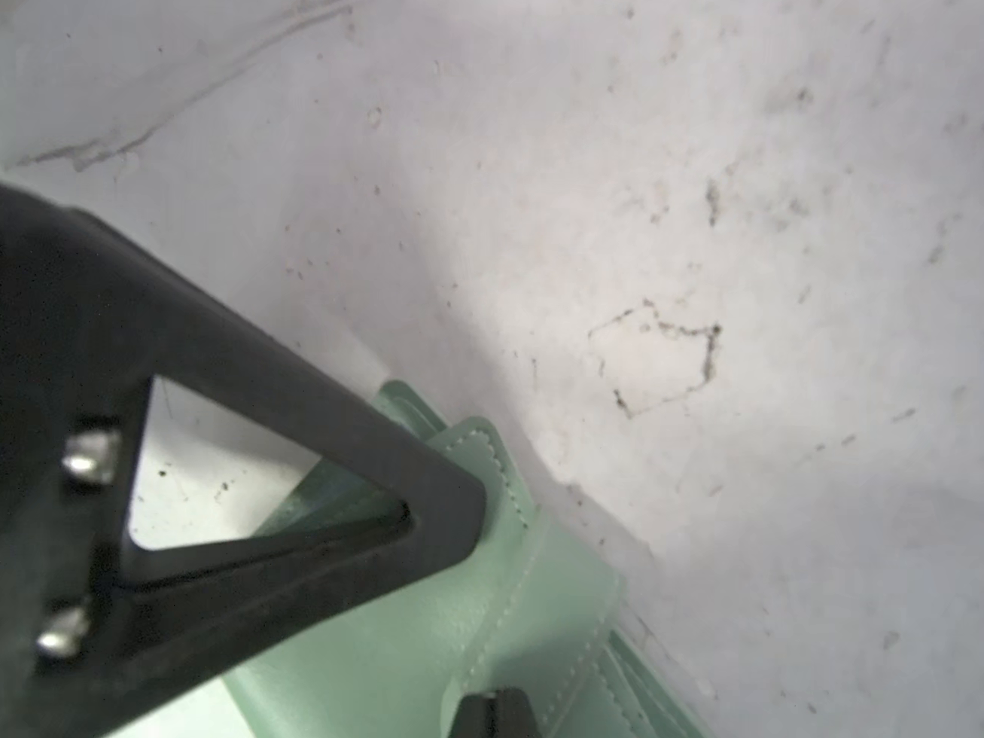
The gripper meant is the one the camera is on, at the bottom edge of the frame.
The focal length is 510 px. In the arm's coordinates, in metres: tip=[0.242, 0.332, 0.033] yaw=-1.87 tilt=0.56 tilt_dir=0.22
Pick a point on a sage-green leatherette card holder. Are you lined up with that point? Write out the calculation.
Sage-green leatherette card holder: pixel (349, 695)
Where the gripper would land: (515, 680)
Error right in the image ~ -0.032 m
Error up in the image ~ -0.001 m
Image right, in the arm's axes = (cos(yaw), sin(yaw)) = (cos(-1.87), sin(-1.87)) = (-0.295, -0.956)
Image up, in the arm's axes = (-sin(yaw), cos(yaw)) = (0.956, -0.295)
Move = error right * image right + error up * image up = -0.032 * (-0.295, -0.956) + (-0.001) * (0.956, -0.295) = (0.008, 0.031) m
New position = tip + move = (0.242, 0.332) + (0.008, 0.031) = (0.250, 0.363) m
Distance to move = sqrt(0.008**2 + 0.031**2) = 0.032 m
Lined up (within 0.02 m)? 0.032 >= 0.02, so no
